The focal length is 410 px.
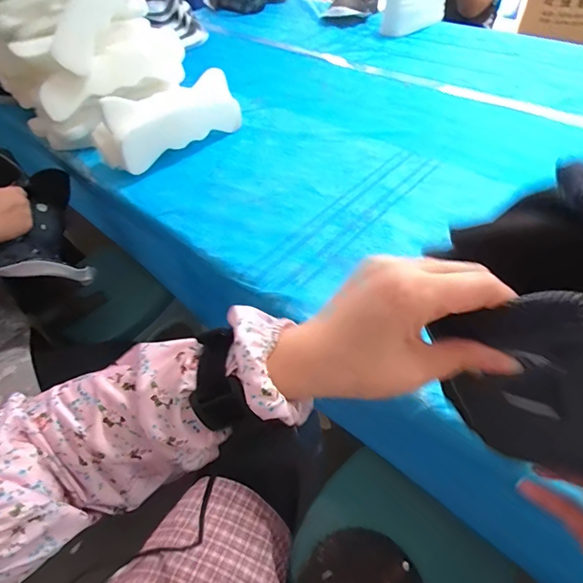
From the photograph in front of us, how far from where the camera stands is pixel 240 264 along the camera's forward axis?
0.581 metres

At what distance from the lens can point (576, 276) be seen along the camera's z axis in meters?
0.249

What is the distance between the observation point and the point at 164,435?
0.257 meters

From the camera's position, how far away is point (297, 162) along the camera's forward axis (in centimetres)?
76.0

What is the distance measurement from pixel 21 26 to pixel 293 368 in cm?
96.2

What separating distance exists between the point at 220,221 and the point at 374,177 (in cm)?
27.4

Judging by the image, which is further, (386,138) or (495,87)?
(495,87)

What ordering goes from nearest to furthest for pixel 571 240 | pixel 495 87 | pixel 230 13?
pixel 571 240, pixel 495 87, pixel 230 13

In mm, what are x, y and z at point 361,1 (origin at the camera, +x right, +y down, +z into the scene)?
(222, -927, 1283)

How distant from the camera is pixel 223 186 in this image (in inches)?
28.22

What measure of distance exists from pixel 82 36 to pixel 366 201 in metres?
0.634

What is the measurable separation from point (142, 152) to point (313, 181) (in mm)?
330

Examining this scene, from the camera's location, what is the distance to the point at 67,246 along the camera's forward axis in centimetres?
95.8

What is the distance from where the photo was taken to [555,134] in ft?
2.442

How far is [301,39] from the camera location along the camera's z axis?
1231 millimetres

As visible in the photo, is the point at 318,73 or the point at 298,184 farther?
the point at 318,73

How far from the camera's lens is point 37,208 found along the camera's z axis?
0.884m

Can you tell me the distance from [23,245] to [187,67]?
0.498 m

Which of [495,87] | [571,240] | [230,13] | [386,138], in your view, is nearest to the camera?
[571,240]

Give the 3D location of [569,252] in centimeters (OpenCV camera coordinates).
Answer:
(16.8, -2.4, 24.6)

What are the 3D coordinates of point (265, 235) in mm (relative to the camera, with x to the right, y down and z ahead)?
(-39, -84, 614)

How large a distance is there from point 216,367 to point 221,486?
411mm

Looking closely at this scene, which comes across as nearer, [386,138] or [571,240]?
[571,240]
